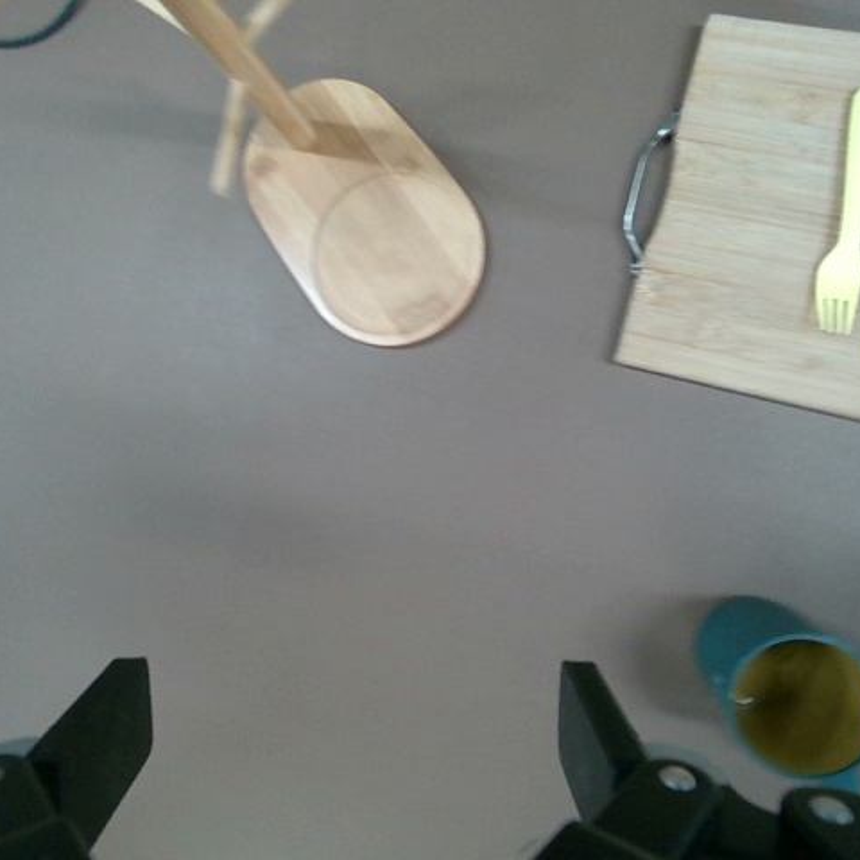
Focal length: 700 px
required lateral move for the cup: Right
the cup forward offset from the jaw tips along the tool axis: 269 millimetres
